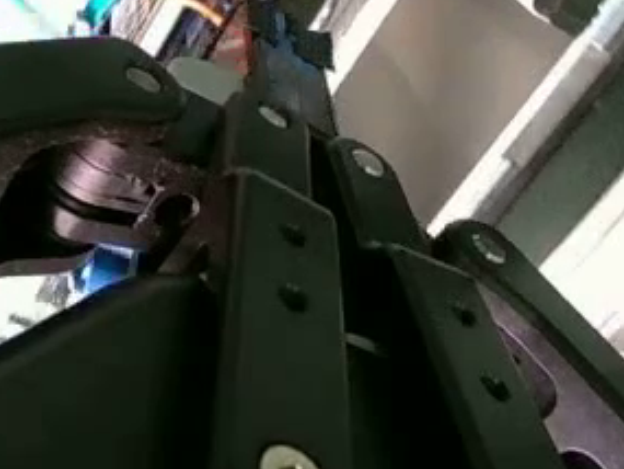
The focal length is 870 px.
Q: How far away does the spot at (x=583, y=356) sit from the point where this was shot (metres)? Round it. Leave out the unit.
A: 0.11
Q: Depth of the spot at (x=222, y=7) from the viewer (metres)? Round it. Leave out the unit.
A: 0.18
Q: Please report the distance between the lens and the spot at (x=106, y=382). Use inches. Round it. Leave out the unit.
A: 3
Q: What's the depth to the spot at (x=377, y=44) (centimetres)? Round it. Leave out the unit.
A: 33
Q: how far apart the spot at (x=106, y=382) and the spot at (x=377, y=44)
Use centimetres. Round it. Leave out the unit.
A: 28
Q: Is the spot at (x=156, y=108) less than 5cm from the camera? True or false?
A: false
